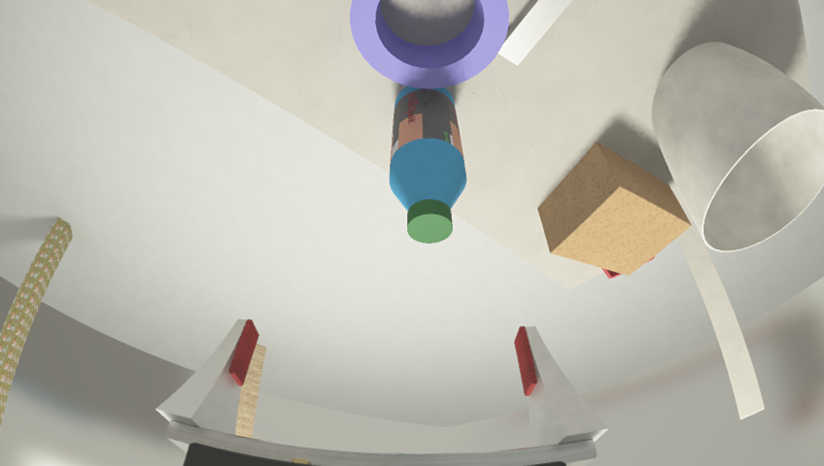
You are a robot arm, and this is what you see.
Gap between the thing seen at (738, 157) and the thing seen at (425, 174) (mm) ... 199 mm
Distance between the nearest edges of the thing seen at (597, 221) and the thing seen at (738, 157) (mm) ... 29 mm
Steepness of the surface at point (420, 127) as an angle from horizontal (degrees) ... 90 degrees
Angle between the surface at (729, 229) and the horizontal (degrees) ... 88 degrees
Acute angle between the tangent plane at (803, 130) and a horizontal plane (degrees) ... 86 degrees
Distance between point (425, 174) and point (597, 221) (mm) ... 218 mm
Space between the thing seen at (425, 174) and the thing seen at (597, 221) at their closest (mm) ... 157 mm
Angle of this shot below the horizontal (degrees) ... 39 degrees
